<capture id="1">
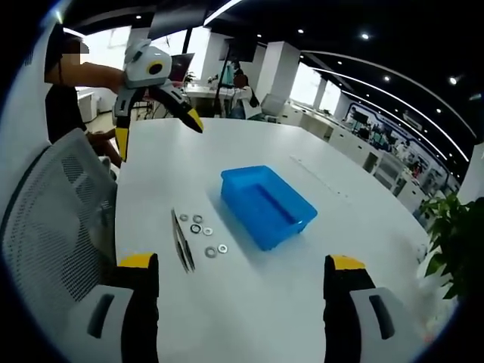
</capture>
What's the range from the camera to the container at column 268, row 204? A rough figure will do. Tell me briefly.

The camera is 0.34 m from the container at column 268, row 204.

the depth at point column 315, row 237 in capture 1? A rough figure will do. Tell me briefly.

About 0.29 m.

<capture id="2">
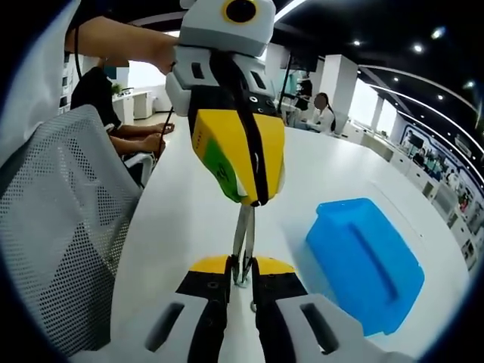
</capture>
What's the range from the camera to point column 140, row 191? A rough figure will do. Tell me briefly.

Depth: 0.21 m.

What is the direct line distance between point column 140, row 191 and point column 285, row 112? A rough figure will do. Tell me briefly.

The distance is about 2.24 m.

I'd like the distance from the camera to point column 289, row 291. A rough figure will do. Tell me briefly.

I'd estimate 0.06 m.

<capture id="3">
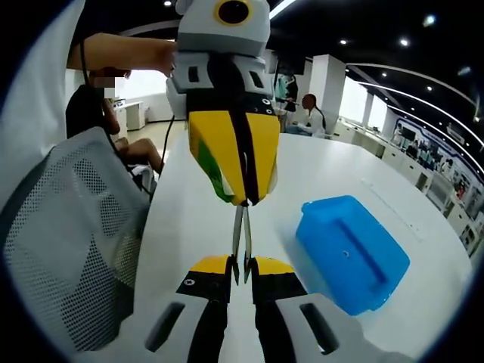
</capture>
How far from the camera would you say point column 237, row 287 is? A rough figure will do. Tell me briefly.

I'd say 0.15 m.

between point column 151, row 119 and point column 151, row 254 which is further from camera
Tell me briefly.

The more distant is point column 151, row 119.

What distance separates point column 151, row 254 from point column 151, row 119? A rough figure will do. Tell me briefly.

I get 4.54 m.

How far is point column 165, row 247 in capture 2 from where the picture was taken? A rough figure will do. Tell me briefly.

Maybe 0.15 m.

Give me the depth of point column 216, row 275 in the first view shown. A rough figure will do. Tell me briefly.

It's 0.19 m away.

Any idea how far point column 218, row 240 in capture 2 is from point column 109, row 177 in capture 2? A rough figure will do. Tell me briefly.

Roughly 0.17 m.

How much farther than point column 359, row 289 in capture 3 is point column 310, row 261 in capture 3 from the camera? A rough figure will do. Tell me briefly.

0.08 m behind.

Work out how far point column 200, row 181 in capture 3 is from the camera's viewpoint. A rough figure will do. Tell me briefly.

The depth is 0.31 m.

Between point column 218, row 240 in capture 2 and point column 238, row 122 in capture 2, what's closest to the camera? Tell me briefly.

Point column 238, row 122 in capture 2 is in front.

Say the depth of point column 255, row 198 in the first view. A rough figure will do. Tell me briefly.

Approximately 0.35 m.

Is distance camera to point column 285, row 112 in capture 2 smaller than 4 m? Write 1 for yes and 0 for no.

1

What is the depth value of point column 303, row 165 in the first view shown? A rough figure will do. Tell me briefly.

About 0.56 m.

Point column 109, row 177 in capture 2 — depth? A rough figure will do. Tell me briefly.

Somewhere near 0.16 m.

